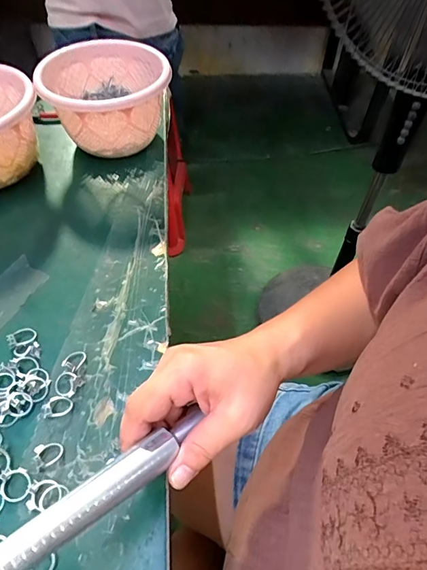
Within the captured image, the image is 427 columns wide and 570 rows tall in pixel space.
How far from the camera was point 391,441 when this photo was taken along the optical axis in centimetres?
18.6

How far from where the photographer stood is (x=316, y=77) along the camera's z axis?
6.481ft

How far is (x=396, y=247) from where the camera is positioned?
289 millimetres

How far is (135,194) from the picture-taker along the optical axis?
45.6 centimetres

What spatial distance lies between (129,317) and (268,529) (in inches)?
8.02

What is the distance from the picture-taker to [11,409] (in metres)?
0.300

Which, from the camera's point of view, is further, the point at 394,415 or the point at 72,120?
the point at 72,120

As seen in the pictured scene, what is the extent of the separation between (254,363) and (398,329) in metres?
0.089

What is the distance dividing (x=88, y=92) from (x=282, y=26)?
1371 millimetres

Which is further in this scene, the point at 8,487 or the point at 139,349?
the point at 139,349

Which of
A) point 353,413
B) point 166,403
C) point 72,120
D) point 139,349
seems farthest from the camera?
point 72,120

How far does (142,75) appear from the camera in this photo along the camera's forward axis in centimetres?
49.7

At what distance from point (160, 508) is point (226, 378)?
0.107 metres

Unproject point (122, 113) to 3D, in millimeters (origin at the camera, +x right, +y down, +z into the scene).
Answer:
(-98, -183, 424)

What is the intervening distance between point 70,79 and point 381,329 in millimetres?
461

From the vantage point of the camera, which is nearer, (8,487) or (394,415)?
(394,415)

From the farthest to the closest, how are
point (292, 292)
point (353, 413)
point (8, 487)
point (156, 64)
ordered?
point (292, 292), point (156, 64), point (8, 487), point (353, 413)

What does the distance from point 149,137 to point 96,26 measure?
0.626 meters

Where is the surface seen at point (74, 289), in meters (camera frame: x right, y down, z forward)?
(-0.131, 0.004, 0.376)

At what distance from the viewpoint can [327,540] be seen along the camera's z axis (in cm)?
21.7

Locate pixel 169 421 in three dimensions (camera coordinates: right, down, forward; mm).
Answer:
(-30, 93, 272)

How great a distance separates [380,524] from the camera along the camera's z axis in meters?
0.177

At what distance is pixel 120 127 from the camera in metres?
0.439
